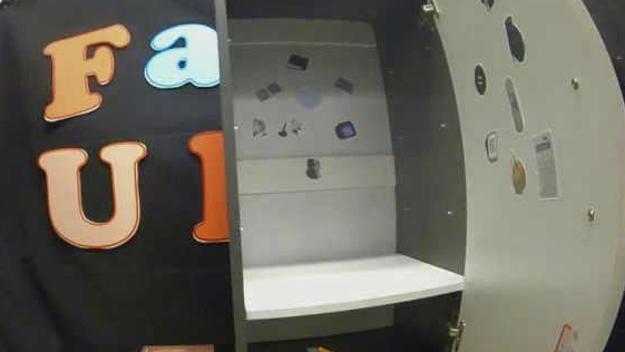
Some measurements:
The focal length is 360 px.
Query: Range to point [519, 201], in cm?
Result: 41.2 centimetres
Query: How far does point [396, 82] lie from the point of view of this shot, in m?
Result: 0.769 metres
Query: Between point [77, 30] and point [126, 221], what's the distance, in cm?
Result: 71.3 centimetres
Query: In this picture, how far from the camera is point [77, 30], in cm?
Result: 85.4 centimetres
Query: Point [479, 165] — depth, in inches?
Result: 19.7 inches
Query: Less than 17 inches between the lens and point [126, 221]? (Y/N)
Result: N
